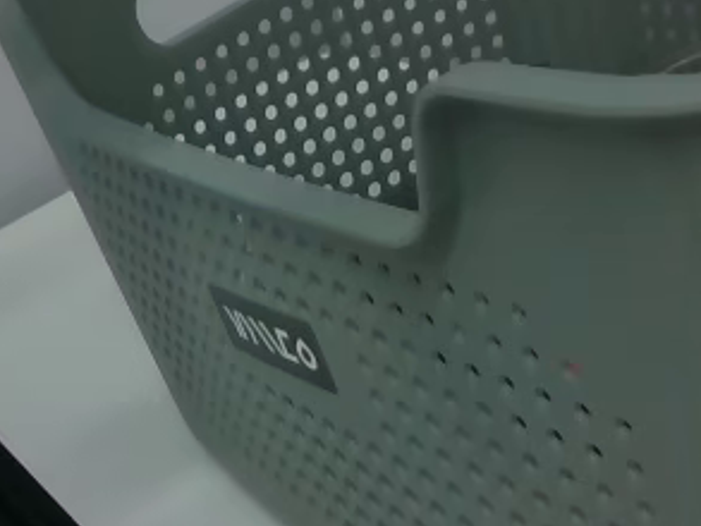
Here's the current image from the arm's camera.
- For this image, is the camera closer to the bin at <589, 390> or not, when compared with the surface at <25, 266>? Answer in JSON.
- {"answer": true}
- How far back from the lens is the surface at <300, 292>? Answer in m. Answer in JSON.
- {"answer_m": 0.344}
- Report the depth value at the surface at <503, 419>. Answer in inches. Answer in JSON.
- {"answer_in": 11.9}
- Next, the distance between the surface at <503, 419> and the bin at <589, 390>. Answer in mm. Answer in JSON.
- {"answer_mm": 33}
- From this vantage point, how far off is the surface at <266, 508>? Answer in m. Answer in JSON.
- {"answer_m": 0.488}
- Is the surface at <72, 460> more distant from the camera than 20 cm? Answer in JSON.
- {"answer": true}
